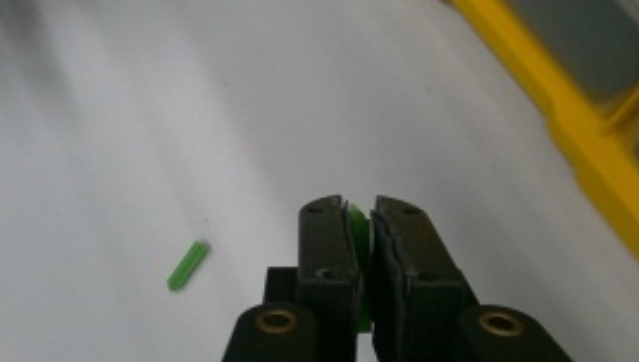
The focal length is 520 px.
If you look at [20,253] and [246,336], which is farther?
[20,253]

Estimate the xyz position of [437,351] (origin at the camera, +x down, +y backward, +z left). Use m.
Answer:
(0.025, -0.075, -0.017)

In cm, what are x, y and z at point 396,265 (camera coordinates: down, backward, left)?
(1.4, -8.2, -1.2)

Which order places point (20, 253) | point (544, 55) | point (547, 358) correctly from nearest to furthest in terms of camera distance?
point (547, 358) → point (544, 55) → point (20, 253)

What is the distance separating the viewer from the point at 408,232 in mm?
91

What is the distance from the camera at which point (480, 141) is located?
0.246 m

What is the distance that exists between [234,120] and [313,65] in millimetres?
50

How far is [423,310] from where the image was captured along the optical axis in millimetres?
75

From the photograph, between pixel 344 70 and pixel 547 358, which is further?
pixel 344 70

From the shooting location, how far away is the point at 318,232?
9.3cm

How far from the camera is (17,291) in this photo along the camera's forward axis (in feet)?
0.810

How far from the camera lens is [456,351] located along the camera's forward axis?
0.226 feet

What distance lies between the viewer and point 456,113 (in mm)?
252

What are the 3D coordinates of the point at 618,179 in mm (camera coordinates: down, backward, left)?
(0, -210, -120)

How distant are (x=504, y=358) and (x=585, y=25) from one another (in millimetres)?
179

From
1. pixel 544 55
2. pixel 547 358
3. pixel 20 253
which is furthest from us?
pixel 20 253

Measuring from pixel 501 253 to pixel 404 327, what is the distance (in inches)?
6.55

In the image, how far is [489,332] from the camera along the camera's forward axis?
0.220 feet

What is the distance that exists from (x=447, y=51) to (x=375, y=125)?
0.054 m

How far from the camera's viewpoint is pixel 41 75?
11.39 inches

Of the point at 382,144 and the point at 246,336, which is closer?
the point at 246,336

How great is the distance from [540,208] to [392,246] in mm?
168

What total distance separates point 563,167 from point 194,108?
18.2 centimetres
